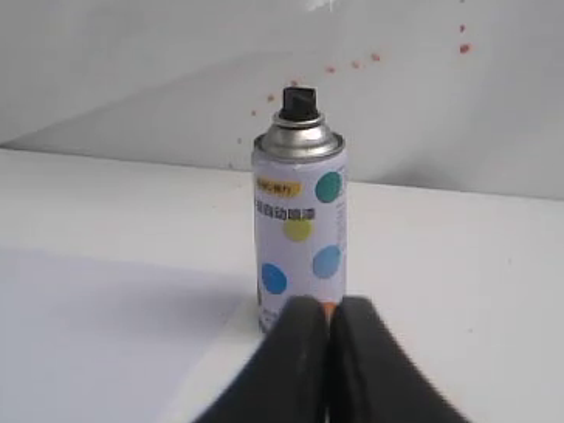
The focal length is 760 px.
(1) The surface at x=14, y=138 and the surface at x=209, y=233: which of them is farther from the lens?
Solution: That's the surface at x=14, y=138.
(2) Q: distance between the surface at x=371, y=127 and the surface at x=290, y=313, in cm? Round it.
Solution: Estimated: 64 cm.
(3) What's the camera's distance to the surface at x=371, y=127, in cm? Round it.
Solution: Somewhere near 73 cm.
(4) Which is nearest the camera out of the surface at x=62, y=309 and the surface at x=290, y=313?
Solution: The surface at x=290, y=313, I think.
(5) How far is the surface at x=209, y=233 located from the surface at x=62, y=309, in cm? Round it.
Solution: ~15 cm
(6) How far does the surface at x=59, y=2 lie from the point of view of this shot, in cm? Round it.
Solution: Around 76 cm.
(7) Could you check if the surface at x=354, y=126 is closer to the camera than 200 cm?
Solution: Yes.
